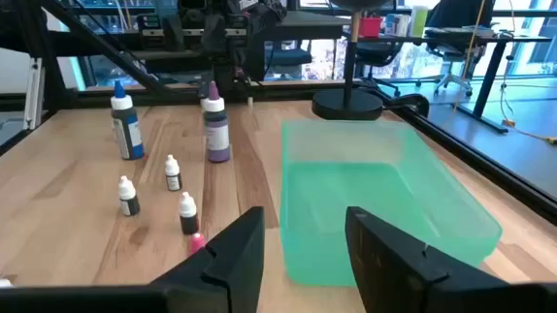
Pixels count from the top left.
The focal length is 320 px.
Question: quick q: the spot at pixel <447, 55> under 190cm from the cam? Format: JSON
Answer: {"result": false}

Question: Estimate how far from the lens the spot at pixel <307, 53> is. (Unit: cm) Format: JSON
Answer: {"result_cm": 325.2}

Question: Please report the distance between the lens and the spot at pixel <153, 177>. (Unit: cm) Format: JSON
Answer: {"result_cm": 44.4}

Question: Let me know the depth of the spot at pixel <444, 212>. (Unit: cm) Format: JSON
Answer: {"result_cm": 35.3}

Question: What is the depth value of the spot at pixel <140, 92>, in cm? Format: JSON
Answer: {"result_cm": 72.7}

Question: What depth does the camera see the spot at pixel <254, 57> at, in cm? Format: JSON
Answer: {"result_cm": 96.6}

